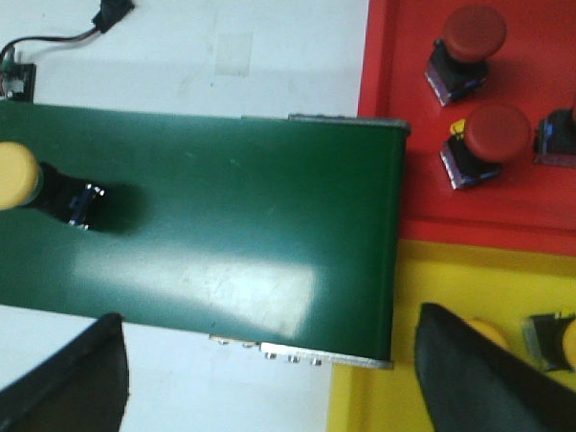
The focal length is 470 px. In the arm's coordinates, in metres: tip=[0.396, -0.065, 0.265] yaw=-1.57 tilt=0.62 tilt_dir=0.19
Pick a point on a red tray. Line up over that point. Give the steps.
Red tray: at (500, 204)
Where the gripper would land: (317, 339)
Gap right in the picture: about 0.135 m
Gap up in the picture: about 0.093 m
Picture right, in the arm's axes = (cos(yaw), sin(yaw)) = (cos(-1.57), sin(-1.57)) = (0.001, -1.000)
Picture up, in the arm's axes = (-sin(yaw), cos(yaw)) = (1.000, 0.001)
Move = gap right * picture right + gap up * picture up = 0.135 * (0.001, -1.000) + 0.093 * (1.000, 0.001) = (0.093, -0.135) m
Goal = tip + move = (0.396, -0.065) + (0.093, -0.135) = (0.489, -0.200) m
Length of the move = sqrt(0.093^2 + (-0.135)^2) = 0.164 m
Already lined up (within 0.02 m)? 0.164 >= 0.02, so no
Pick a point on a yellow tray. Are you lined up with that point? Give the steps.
Yellow tray: at (385, 419)
Where the gripper would land: (317, 339)
Gap right in the picture: about 0.041 m
Gap up in the picture: about -0.055 m
Picture right, in the arm's axes = (cos(yaw), sin(yaw)) = (cos(-1.57), sin(-1.57)) = (0.001, -1.000)
Picture up, in the arm's axes = (-sin(yaw), cos(yaw)) = (1.000, 0.001)
Move = gap right * picture right + gap up * picture up = 0.041 * (0.001, -1.000) + (-0.055) * (1.000, 0.001) = (-0.055, -0.041) m
Goal = tip + move = (0.396, -0.065) + (-0.055, -0.041) = (0.341, -0.106) m
Length of the move = sqrt((-0.055)^2 + (-0.041)^2) = 0.069 m
Lined up (within 0.02 m)? 0.069 >= 0.02, so no
